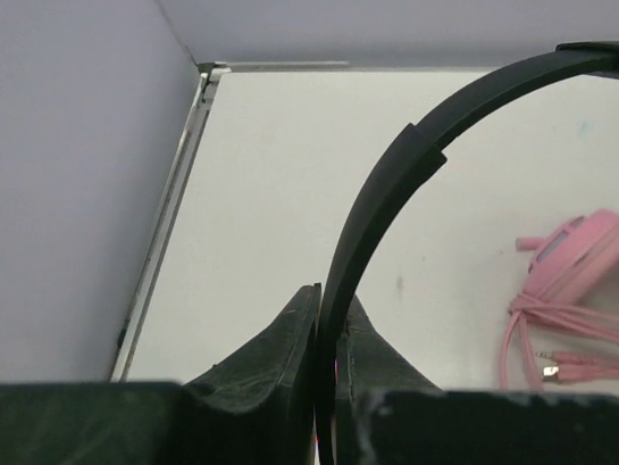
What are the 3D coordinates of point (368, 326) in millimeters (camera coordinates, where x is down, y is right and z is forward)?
(21, 13, 108)

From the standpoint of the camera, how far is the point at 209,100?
657mm

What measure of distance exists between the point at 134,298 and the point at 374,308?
0.278 metres

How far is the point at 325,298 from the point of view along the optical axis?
109 mm

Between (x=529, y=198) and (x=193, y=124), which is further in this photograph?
(x=193, y=124)

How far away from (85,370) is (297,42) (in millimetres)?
446

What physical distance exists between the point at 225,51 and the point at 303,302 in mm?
605

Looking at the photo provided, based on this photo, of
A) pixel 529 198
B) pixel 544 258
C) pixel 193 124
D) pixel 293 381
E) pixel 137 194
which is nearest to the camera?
pixel 293 381

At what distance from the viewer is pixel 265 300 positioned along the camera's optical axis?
50.9cm

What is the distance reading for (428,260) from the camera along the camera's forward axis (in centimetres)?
48.2

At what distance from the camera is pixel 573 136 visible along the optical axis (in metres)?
0.498

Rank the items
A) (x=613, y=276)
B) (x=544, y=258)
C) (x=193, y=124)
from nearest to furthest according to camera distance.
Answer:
1. (x=544, y=258)
2. (x=613, y=276)
3. (x=193, y=124)

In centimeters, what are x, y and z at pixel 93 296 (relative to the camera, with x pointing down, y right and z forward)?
(6.7, -22.6, 53.5)

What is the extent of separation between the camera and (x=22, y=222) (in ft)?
1.464

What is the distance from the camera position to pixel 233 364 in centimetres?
8.8

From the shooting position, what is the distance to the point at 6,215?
1.416 feet

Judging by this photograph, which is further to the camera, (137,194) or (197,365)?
(137,194)

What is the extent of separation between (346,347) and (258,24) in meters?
0.582

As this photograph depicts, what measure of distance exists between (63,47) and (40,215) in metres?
0.157

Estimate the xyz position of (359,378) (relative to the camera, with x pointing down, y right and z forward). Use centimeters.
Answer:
(2.4, 0.8, 8.0)

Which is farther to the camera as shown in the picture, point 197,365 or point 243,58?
point 243,58

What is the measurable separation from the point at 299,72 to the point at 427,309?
350 millimetres

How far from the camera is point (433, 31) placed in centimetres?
55.7
